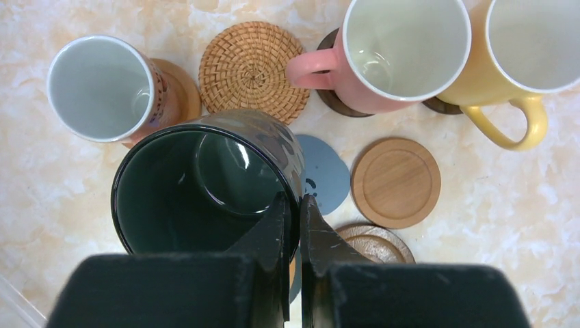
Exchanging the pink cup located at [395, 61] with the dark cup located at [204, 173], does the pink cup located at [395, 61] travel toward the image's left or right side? Left
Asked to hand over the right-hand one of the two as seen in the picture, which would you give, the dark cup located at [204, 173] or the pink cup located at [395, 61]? The pink cup
